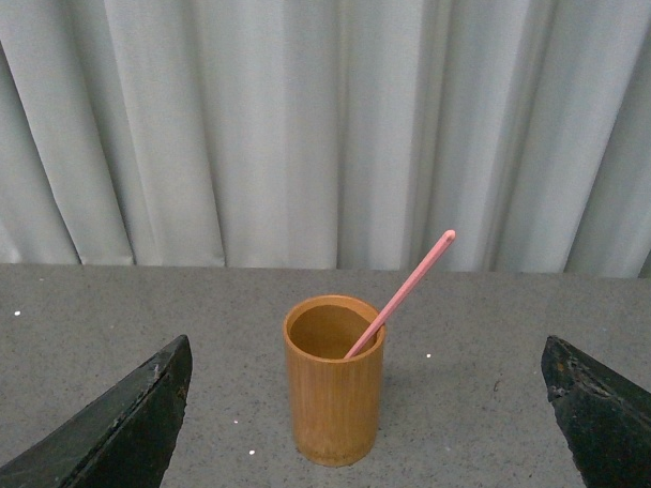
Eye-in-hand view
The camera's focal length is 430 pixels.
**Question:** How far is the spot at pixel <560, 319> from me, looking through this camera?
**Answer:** 21.6 in

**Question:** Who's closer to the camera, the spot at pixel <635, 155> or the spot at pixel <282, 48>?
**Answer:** The spot at pixel <282, 48>

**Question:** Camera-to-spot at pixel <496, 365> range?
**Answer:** 18.8 in

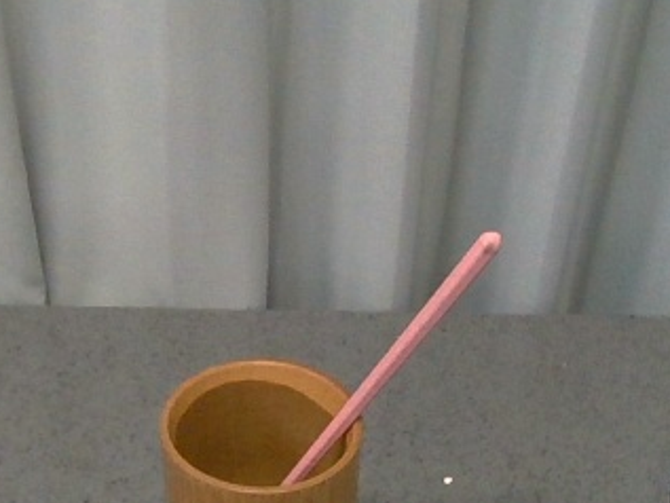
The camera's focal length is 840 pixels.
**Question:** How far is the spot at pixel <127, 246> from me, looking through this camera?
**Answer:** 24.5 in

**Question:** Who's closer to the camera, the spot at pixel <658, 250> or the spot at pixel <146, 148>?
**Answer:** The spot at pixel <146, 148>

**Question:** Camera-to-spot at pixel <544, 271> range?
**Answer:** 26.2 in

